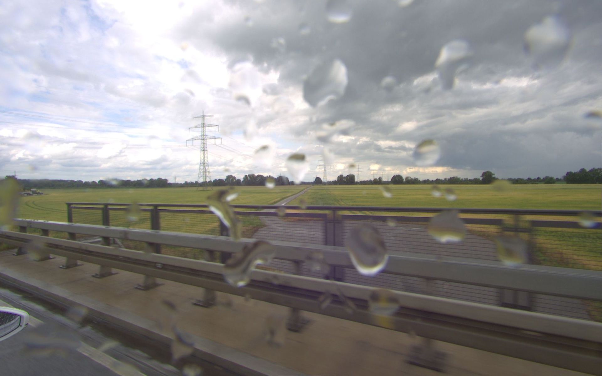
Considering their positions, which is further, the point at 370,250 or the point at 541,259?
the point at 370,250

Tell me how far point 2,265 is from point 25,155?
1259 inches

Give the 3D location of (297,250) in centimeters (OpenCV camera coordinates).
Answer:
(-36, 477, 2676)

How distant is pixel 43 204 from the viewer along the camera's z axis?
79189 mm

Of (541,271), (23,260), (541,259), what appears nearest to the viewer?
(23,260)

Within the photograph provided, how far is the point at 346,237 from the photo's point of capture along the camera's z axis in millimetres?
3965

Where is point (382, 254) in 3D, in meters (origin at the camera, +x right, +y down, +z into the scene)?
(6.80, 4.95, 25.92)

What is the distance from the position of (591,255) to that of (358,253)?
15.5 meters

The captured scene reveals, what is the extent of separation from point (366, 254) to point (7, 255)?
2298 centimetres

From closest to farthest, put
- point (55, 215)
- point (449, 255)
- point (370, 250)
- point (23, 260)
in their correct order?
point (23, 260) < point (449, 255) < point (370, 250) < point (55, 215)

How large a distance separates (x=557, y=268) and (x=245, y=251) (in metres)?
22.0

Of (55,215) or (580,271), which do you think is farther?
(55,215)

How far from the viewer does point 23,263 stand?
6.44m

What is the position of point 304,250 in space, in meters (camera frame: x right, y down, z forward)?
(0.30, 4.79, 26.88)

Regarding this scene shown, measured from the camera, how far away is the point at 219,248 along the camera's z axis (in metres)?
25.8

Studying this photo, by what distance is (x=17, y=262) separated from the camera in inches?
256

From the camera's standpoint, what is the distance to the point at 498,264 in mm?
22180

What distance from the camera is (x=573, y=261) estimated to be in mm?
19167

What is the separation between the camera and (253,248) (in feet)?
89.5

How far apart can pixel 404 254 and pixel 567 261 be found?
34.3 ft

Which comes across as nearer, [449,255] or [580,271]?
[580,271]

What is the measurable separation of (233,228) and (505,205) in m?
73.5

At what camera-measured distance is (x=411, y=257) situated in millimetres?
25093
